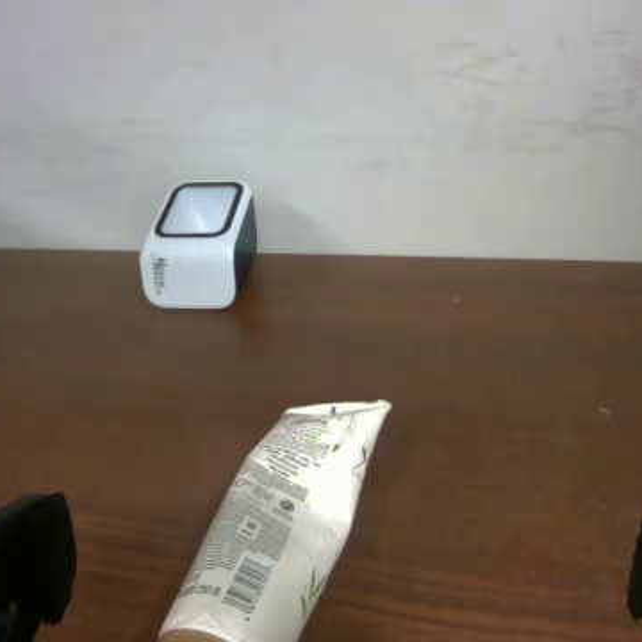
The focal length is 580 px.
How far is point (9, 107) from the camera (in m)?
0.631
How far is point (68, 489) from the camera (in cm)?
34.9
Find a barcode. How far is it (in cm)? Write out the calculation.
Location: (252, 576)
Edge pixels: (237, 607), (256, 565)
Size in the image = √((256 - 237)² + (607 - 565)²) = 46 px
Actual size ≈ 1.9 cm
Distance from the camera = focal length · actual size / size in the image = 580 · 1.9 / 46 = 24.0 cm
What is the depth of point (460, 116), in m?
0.553
